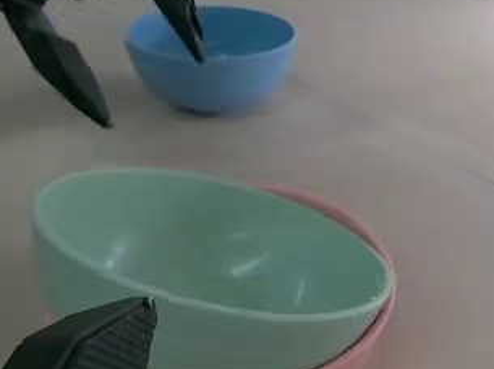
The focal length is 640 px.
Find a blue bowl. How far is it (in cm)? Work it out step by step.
Pixel: (211, 89)
Opposite edges: (132, 60), (290, 60)
Size in pixels = 290 - 132 = 158 px
Actual size ≈ 11.5 cm
Depth = focal length × actual size / size in pixels = 640 × 11.5 / 158 = 46.6 cm
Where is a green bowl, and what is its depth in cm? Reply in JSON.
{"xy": [264, 288], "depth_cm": 29.3}
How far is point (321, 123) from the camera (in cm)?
47.4
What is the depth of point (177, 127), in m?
0.455
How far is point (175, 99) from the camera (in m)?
0.456
